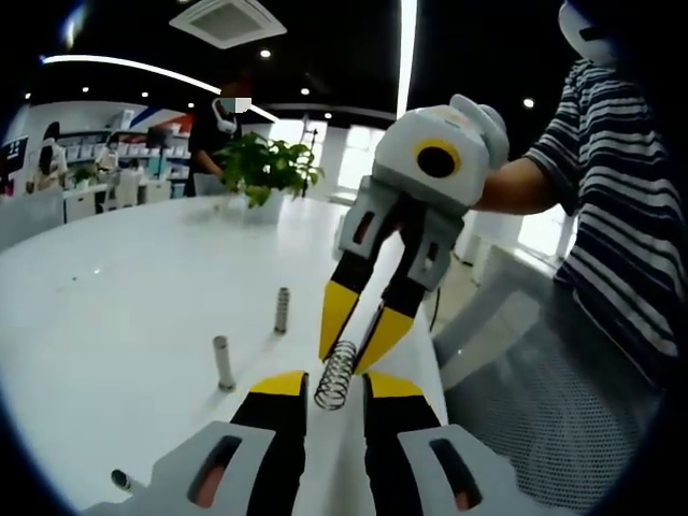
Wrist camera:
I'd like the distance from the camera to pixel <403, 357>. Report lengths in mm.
about 259 mm

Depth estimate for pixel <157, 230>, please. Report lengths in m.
about 0.492 m

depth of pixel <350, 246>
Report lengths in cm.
about 14.4 cm

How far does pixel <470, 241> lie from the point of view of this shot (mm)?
about 4015 mm

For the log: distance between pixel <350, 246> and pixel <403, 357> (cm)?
about 18.4 cm

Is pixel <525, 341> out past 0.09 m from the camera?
yes

